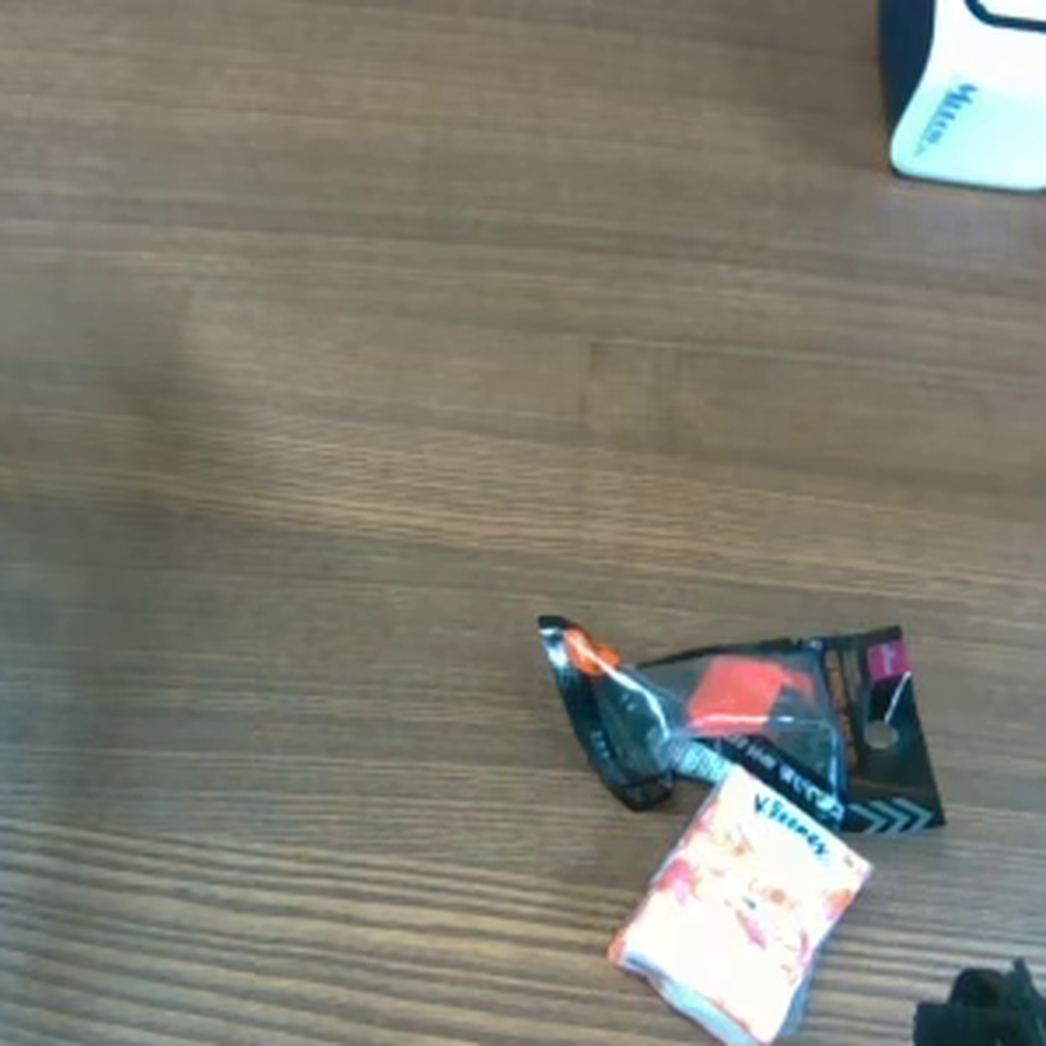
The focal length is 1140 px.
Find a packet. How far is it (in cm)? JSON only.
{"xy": [792, 711], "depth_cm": 38.3}
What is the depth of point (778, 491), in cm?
44.6
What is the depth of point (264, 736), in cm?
39.0
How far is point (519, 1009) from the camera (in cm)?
36.2
